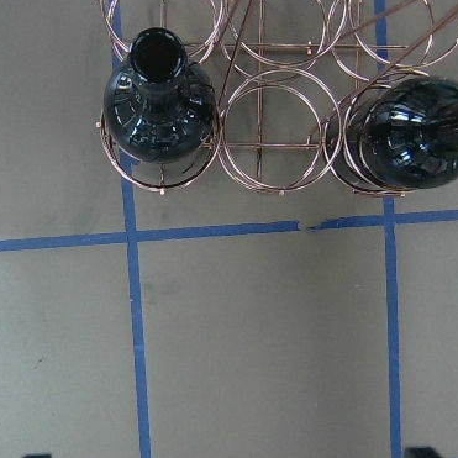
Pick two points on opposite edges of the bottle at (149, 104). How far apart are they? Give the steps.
True span ≈ 6.8 cm
Edges: (111, 134), (199, 67)
Span in pixels = √((199 − 111)² + (134 − 67)²) = 111 px
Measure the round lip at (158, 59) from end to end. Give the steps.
True span ≈ 2.5 cm
Edges: (148, 28), (166, 80)
Span in pixels = √((166 − 148)² + (80 − 28)²) = 55 px
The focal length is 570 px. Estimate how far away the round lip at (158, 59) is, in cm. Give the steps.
Distance = focal length × true span / span in pixels = 570 × 2.5 / 55 = 25.9 cm
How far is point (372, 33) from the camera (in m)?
0.51
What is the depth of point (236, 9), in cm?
50.7
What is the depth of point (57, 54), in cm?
51.0
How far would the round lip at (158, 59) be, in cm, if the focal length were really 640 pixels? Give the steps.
Distance = focal length × true span / span in pixels = 640 × 2.5 / 55 = 29.1 cm
